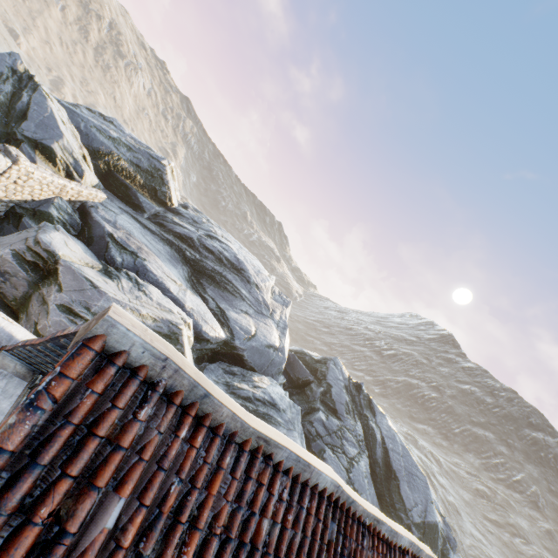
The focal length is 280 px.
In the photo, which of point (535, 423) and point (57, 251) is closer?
point (57, 251)

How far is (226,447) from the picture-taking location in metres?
2.50

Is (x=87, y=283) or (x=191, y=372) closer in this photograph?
(x=191, y=372)

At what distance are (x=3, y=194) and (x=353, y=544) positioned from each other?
46.2 feet

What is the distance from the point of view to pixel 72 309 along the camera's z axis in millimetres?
7719

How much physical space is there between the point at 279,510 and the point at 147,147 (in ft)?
78.6

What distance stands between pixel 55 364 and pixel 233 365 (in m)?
13.2

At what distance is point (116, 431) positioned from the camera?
1885mm

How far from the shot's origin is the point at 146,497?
1906 mm

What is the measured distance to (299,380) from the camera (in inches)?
842

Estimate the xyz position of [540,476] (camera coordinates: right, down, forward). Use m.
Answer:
(61.48, 46.49, 65.69)

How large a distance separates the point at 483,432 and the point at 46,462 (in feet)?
318

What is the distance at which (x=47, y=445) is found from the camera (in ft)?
5.16

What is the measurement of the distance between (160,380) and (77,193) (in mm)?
14674

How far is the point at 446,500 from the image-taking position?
41.2 meters

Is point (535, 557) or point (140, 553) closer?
point (140, 553)

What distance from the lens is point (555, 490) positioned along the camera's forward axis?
64.0 metres

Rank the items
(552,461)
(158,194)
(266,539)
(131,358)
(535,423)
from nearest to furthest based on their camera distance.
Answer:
(131,358)
(266,539)
(158,194)
(552,461)
(535,423)

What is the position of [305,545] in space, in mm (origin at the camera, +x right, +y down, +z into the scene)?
(281, 2817, 2951)

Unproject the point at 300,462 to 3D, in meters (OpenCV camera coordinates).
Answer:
(0.24, 2.03, 3.09)

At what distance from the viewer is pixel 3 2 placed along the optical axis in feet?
213

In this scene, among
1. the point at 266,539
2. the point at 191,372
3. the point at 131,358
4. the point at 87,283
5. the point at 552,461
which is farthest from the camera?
the point at 552,461

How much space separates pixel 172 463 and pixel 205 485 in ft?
1.32
